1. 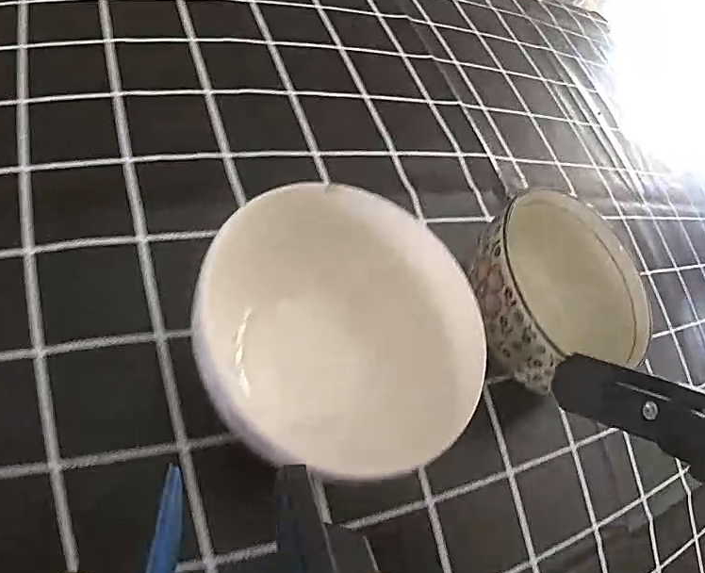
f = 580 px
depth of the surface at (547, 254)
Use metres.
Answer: Somewhere near 0.310 meters.
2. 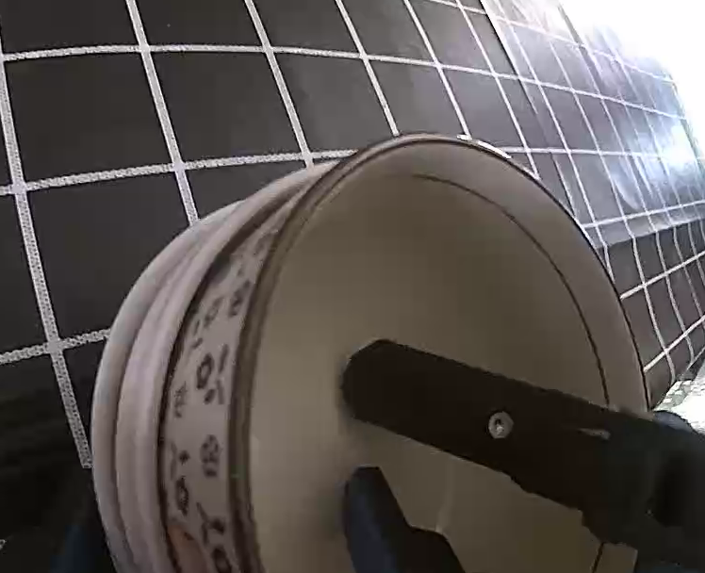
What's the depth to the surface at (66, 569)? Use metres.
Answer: Close to 0.075 meters.
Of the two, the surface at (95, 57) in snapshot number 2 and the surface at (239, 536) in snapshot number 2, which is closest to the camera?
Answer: That's the surface at (239, 536) in snapshot number 2.
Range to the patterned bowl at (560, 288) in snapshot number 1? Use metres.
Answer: Close to 0.312 meters.
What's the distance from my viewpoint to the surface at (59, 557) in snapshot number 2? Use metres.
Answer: Roughly 0.075 meters.
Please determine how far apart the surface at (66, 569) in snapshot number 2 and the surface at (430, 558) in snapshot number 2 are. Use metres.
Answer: ~0.059 meters
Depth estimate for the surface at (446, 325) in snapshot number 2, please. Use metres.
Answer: The surface at (446, 325) in snapshot number 2 sits about 0.157 meters away.
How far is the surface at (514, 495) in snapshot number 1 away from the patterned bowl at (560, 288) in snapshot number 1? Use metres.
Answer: Straight line: 0.114 meters.
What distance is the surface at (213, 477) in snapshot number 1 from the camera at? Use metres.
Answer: Around 0.223 meters.
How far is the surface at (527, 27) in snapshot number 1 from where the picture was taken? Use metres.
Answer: I'd say 0.540 meters.
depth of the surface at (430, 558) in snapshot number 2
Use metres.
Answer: Estimated at 0.086 meters.
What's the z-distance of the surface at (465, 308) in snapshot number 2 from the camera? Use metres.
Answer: Close to 0.158 meters.
